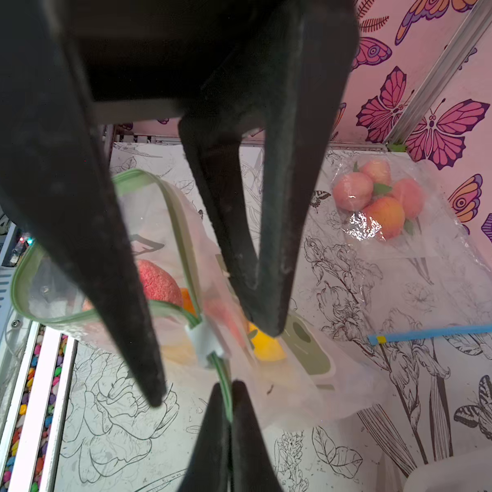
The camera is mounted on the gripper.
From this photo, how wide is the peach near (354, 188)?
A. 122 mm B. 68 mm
B
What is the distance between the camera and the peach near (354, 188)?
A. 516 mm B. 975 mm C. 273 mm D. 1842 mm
A
